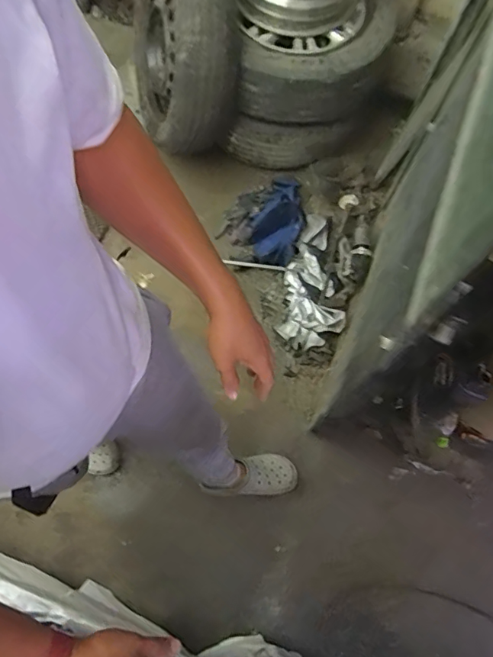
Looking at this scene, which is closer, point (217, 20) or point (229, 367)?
point (229, 367)

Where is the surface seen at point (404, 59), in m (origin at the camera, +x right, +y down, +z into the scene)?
(0.564, -0.942, 1.812)

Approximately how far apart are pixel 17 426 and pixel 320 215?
1445mm

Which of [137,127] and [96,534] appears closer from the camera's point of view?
[137,127]

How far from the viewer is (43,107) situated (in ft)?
0.864

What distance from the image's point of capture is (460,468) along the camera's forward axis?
1.381 metres

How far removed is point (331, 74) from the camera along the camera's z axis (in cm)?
143.3

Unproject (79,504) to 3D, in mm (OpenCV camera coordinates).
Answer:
(-497, 529, 1331)

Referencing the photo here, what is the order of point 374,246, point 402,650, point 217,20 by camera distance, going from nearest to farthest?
point 402,650 → point 217,20 → point 374,246

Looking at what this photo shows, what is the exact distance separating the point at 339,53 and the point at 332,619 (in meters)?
1.596

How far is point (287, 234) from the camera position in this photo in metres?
1.599

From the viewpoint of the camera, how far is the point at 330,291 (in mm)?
1510

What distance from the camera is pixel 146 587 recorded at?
4.067 feet

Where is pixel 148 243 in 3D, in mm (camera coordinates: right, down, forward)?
(-106, -87, 514)

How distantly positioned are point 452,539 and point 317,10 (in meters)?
1.542

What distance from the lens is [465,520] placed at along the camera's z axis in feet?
4.343

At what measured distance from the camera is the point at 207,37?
1.323 metres

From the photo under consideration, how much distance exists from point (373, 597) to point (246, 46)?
1.617 meters

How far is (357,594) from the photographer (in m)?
1.283

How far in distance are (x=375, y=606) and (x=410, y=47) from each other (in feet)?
6.173

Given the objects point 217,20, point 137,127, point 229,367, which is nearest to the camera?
point 137,127

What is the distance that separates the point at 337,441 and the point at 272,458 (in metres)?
0.238

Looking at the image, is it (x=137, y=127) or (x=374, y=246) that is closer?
(x=137, y=127)
